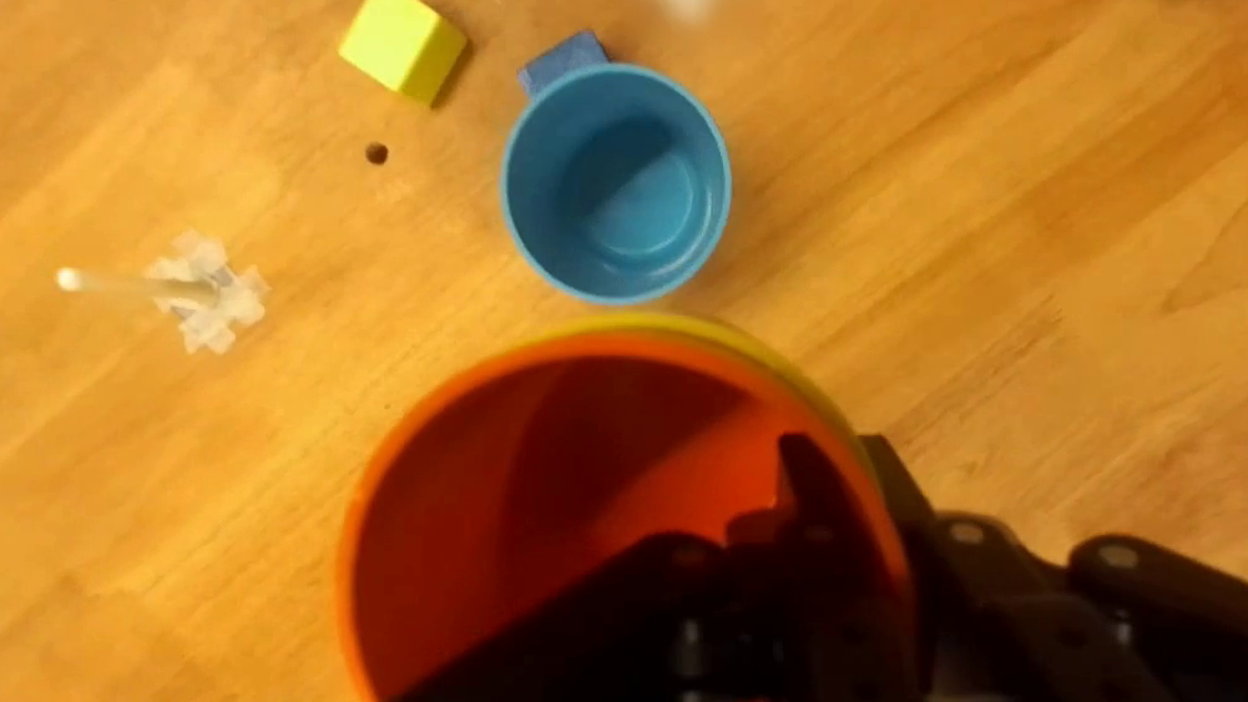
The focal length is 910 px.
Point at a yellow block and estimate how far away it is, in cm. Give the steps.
Pixel: (395, 41)
Endpoints: (379, 82), (428, 4)
Size in the image = sqrt((428 - 379)^2 + (82 - 4)^2) = 92 px
Real size: about 3.5 cm
Depth = focal length * real size / size in the image = 910 * 3.5 / 92 = 34.6 cm
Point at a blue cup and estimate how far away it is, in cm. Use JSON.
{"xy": [617, 185], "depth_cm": 38.5}
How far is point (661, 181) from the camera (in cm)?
38.3
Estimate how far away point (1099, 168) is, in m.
0.38
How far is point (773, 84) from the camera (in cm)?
37.6
